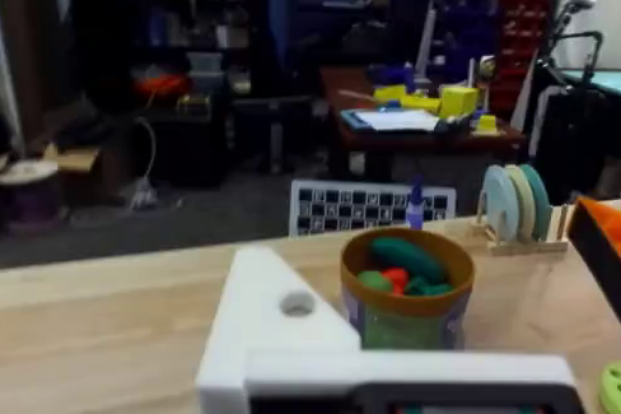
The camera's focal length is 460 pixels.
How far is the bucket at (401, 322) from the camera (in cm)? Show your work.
Actual span ≈ 12.4 cm
Edge pixels: (342, 288), (471, 288)
Apparent span = 471 − 342 = 129 px
Depth = focal length × actual span / apparent span = 460 × 12.4 / 129 = 44.2 cm
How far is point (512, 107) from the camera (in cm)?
323.2
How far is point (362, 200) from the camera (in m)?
1.76
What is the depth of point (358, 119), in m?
1.73
